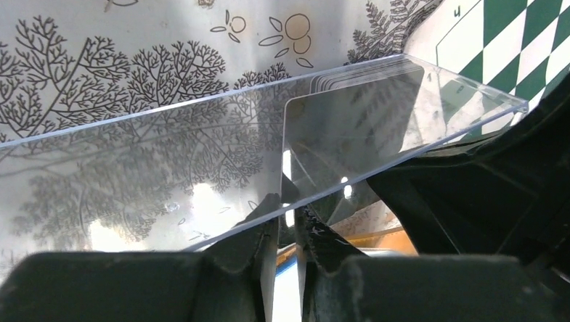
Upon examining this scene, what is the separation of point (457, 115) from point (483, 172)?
0.072ft

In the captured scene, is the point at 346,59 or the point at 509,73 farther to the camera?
the point at 509,73

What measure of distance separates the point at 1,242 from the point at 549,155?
166mm

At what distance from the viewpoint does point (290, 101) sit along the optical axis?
13.1 centimetres

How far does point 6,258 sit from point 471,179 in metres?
0.164

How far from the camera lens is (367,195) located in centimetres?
19.7

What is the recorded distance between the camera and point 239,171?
144 millimetres

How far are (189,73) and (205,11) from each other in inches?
0.82

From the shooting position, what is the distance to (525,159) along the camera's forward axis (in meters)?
0.079

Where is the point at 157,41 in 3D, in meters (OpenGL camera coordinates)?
(-0.040, 0.037, -0.097)

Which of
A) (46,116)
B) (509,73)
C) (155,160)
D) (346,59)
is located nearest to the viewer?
(46,116)

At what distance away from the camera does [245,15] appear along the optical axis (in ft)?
0.349

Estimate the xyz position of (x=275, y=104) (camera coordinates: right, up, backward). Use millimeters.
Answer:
(-4, 24, -132)

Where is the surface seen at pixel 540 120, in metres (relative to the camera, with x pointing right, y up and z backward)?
(0.058, 0.009, -0.069)

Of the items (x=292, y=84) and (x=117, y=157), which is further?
(x=292, y=84)

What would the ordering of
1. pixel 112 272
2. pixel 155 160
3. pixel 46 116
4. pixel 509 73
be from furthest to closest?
1. pixel 509 73
2. pixel 155 160
3. pixel 46 116
4. pixel 112 272

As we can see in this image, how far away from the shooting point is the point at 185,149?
0.123m

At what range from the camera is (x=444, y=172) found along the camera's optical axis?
0.117 m

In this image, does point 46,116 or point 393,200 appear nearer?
point 46,116

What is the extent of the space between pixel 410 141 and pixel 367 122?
0.017m

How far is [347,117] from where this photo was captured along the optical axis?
0.369ft

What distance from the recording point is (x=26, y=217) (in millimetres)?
106

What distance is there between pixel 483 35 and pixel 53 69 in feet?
0.698
